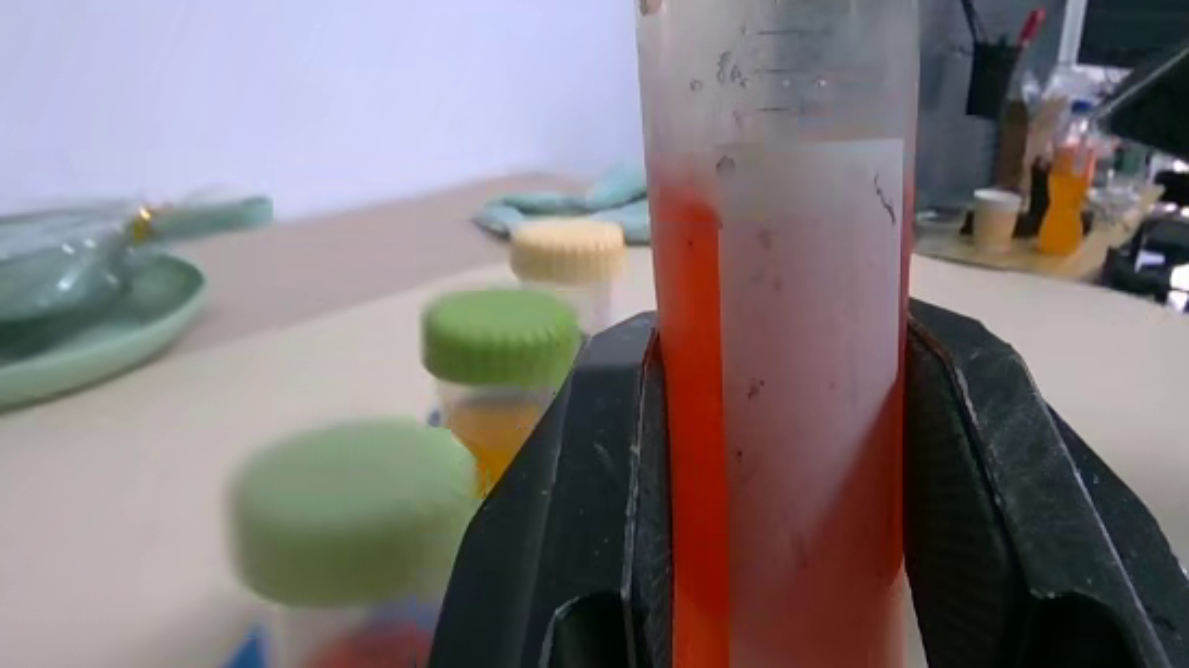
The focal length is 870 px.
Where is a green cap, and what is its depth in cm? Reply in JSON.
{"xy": [354, 510], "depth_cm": 12.2}
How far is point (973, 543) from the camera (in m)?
0.065
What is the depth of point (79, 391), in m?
0.393
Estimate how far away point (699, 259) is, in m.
0.080
